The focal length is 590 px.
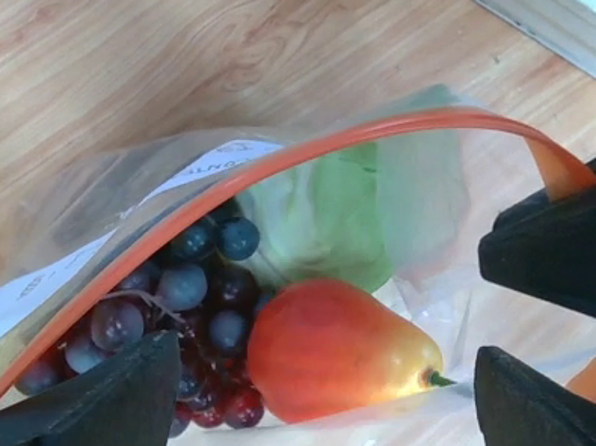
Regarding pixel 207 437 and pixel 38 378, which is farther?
pixel 207 437

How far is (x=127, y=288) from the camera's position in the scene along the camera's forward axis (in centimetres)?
23.2

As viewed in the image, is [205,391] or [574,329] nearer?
[205,391]

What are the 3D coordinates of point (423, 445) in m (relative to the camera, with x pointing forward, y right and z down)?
(0.354, 0.078, 0.139)

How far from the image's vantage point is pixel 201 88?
0.34 meters

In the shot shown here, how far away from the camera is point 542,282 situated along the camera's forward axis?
0.12 m

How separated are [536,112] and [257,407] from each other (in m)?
0.26

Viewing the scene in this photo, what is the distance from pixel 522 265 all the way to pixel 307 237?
0.14 metres

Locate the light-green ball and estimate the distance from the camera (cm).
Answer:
[319, 222], 25.6 cm

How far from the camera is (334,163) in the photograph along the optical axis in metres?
0.26

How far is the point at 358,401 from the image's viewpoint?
0.21 meters

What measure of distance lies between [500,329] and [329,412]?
0.19 metres

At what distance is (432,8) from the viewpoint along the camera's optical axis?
36.8 centimetres

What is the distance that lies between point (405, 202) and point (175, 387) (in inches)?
5.98

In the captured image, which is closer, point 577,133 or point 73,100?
point 73,100

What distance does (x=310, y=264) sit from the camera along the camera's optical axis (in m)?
0.26

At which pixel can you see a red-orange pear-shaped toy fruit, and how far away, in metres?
(326, 350), 0.219 metres

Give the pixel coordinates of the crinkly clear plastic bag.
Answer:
(107,199)

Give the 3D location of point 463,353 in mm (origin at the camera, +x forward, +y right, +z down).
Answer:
(359, 104, 82)

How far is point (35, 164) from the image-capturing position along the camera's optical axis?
32.1 cm
